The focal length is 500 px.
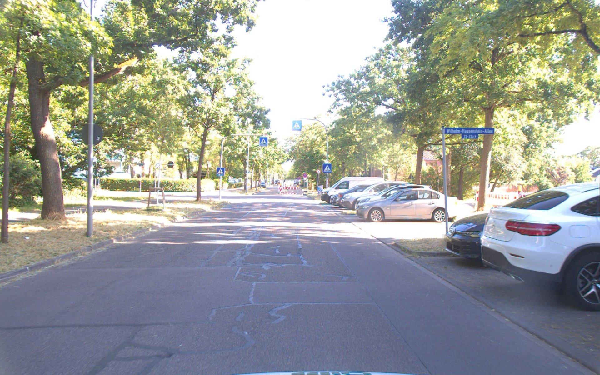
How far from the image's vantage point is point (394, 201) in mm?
21760

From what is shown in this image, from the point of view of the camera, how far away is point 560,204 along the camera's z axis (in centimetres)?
678

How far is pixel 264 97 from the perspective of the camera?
37.1 meters

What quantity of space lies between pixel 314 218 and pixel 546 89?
11045 millimetres

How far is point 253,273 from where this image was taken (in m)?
8.76

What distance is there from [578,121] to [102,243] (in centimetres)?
2067

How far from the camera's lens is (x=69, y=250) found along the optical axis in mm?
11141

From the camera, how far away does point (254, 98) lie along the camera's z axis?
3720 centimetres

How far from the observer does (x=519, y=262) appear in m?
6.78

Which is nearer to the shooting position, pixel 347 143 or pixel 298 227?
pixel 298 227

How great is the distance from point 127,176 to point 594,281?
257ft

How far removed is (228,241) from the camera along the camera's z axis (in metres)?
13.6

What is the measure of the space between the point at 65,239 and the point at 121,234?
7.41 feet

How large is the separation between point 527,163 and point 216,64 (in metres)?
43.6

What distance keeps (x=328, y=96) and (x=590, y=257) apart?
1187 inches

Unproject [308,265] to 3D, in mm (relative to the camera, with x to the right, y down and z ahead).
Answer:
(64, 1461, 9558)

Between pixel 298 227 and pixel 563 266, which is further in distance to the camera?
pixel 298 227

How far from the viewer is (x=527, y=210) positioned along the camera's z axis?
686cm

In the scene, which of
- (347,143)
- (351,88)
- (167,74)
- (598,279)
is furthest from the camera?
(347,143)

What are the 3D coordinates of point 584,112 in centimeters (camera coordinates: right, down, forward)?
(1392, -343, 2510)

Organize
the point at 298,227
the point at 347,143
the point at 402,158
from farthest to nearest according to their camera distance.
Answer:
the point at 402,158
the point at 347,143
the point at 298,227

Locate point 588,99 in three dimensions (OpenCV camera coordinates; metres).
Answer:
(12.34, -3.53, 21.98)

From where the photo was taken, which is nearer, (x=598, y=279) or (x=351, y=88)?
(x=598, y=279)
